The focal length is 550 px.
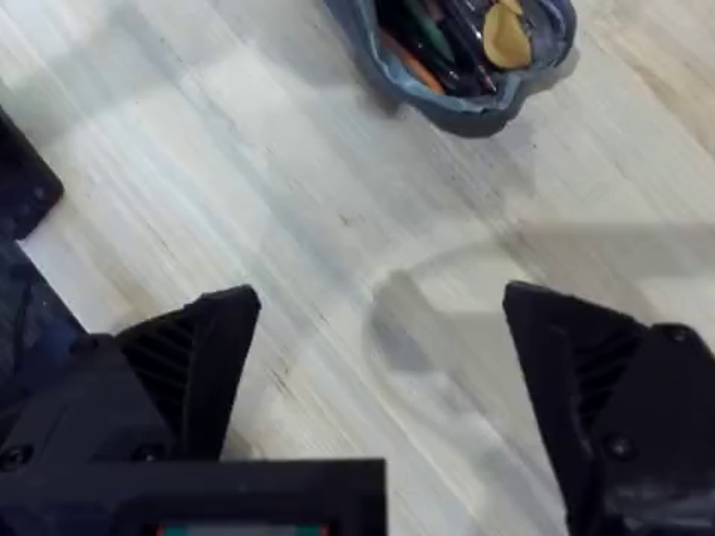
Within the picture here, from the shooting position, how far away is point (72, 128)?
45.7 cm

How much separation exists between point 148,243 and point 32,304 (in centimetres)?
135.3

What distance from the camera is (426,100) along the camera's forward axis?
312 millimetres

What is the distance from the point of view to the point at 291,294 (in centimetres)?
42.2

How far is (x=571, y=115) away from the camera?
0.355 metres

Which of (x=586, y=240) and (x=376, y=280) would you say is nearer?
(x=586, y=240)

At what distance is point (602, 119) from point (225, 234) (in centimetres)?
28.5

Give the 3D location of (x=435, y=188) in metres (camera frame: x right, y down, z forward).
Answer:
(0.056, -0.057, 0.384)

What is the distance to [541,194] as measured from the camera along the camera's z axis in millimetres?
365

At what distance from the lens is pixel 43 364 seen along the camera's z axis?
158.4 centimetres

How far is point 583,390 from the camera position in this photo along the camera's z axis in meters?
0.123

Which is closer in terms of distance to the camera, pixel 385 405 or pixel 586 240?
pixel 586 240

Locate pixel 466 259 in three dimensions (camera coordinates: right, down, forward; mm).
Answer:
(78, -6, 384)

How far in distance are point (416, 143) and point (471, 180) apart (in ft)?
0.155

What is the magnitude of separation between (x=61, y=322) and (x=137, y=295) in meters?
1.290

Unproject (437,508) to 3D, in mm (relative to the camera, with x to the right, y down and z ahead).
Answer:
(60, 181, 410)

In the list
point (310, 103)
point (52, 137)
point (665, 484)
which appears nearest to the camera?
point (665, 484)

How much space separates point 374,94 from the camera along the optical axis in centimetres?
38.8

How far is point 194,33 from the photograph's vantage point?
1.379 ft

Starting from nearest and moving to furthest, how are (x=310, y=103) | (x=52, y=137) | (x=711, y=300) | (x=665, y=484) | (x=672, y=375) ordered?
(x=665, y=484)
(x=672, y=375)
(x=711, y=300)
(x=310, y=103)
(x=52, y=137)

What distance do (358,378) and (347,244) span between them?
0.102 meters

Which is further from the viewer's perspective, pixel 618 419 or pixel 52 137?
pixel 52 137

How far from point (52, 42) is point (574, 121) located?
416mm
